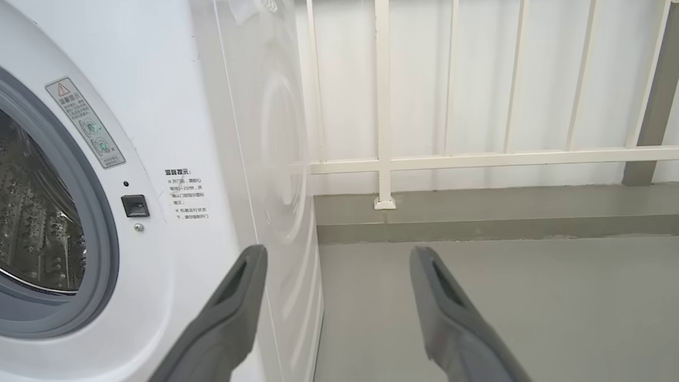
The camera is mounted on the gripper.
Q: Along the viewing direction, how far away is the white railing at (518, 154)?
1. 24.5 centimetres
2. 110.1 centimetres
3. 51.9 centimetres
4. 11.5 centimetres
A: 2. 110.1 centimetres
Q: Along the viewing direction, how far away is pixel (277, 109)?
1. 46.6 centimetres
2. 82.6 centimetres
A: 1. 46.6 centimetres
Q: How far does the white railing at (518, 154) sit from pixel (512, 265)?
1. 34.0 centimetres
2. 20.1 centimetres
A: 1. 34.0 centimetres
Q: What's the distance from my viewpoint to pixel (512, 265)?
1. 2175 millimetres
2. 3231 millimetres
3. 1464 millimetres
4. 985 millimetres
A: 4. 985 millimetres
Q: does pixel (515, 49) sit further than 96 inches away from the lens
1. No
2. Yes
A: 1. No
